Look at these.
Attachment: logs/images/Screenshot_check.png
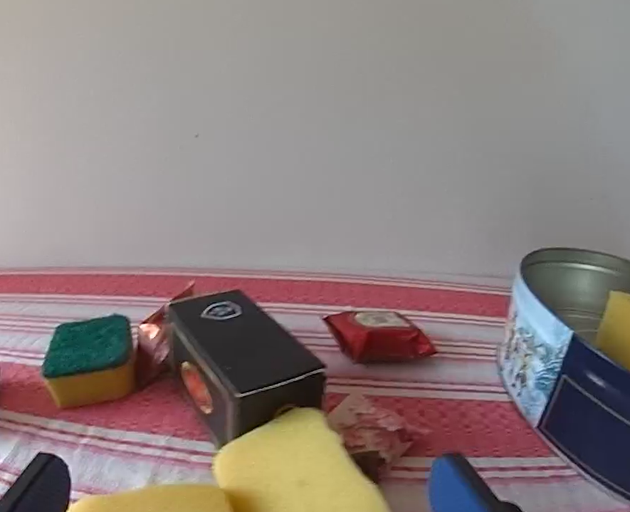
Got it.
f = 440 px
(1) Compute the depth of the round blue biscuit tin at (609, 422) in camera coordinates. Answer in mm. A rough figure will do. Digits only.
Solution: 178
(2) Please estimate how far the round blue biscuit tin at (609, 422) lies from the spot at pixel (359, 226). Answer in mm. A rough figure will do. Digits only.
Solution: 292
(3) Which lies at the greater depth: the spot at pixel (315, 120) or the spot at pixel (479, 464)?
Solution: spot at pixel (315, 120)
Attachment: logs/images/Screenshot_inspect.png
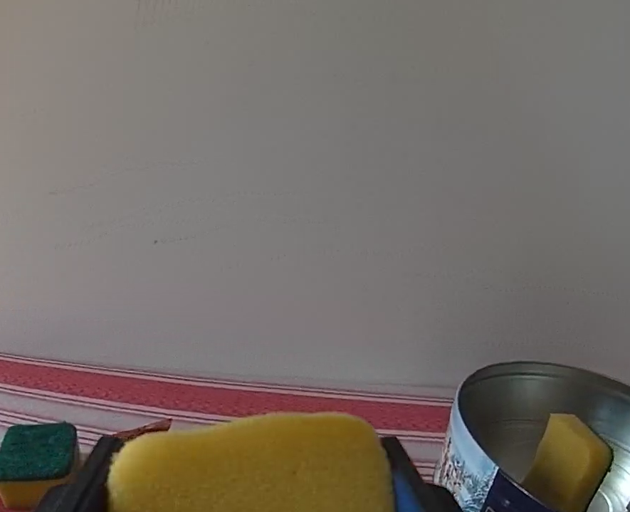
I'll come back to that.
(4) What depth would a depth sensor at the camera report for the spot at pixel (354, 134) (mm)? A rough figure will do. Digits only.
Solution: 385
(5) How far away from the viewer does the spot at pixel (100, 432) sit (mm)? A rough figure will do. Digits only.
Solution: 299
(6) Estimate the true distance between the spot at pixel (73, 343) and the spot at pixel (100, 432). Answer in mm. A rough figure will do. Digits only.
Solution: 152
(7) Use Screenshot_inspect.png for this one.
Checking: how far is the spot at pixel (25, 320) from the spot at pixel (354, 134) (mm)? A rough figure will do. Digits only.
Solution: 393
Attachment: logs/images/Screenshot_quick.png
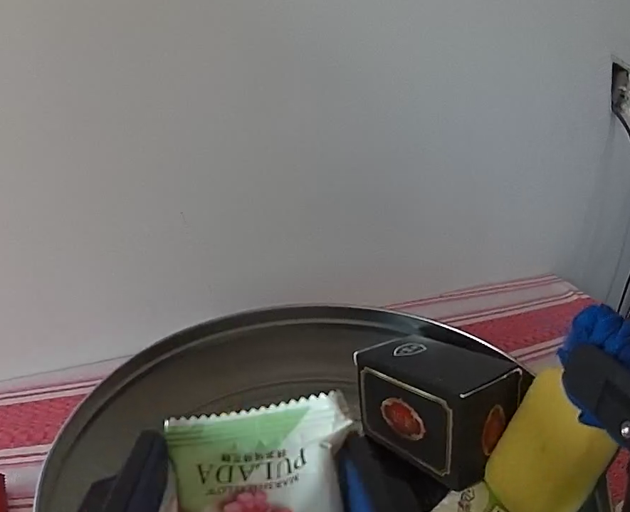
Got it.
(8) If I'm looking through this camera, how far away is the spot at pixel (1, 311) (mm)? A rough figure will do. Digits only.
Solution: 281
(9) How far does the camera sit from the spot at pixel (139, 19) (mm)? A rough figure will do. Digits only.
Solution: 251
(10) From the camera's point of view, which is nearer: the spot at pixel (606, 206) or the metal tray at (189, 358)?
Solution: metal tray at (189, 358)
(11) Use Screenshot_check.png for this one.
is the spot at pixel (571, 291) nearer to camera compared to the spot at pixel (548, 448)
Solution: no
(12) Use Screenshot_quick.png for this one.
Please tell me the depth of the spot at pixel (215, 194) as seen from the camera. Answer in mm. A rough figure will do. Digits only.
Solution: 322
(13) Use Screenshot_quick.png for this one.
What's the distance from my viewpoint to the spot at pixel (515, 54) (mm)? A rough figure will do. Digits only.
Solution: 392
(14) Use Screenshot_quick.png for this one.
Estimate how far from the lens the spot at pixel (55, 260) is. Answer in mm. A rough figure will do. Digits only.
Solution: 288
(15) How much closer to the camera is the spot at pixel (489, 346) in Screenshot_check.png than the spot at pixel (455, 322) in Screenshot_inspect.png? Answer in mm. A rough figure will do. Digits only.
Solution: 109
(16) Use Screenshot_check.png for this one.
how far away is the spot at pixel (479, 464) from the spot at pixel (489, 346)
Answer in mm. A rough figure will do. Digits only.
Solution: 132
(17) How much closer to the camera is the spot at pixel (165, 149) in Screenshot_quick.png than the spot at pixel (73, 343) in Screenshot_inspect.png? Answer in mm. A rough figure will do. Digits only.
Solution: 118
